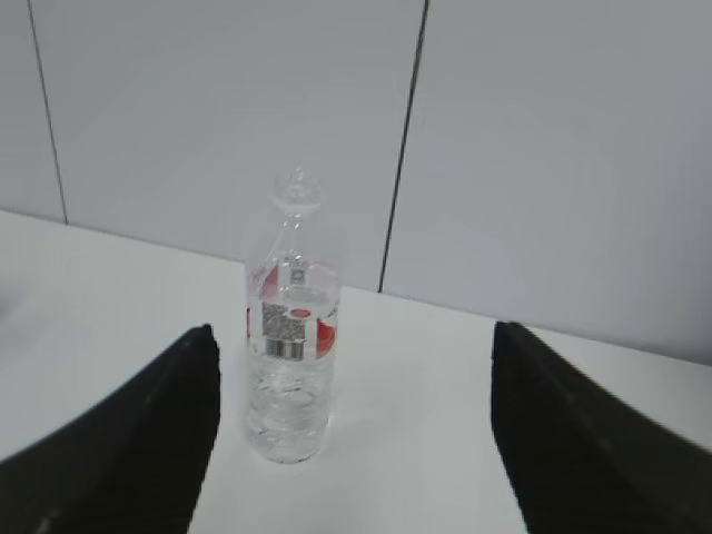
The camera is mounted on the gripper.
What distance is the bottle at <292, 323> from the camera at? No need to be exact. Say it as you would aloud.
Thirty-four centimetres.
Work out how far the spot at <541, 70> is from the bottle at <292, 323>. No need to be exact. Say it as you would aloud.
Thirty centimetres.
Tell me how far it is between the spot at <621, 206> and the spot at <170, 60>. No need to be exact. Say it as you would aloud.
Forty-five centimetres.
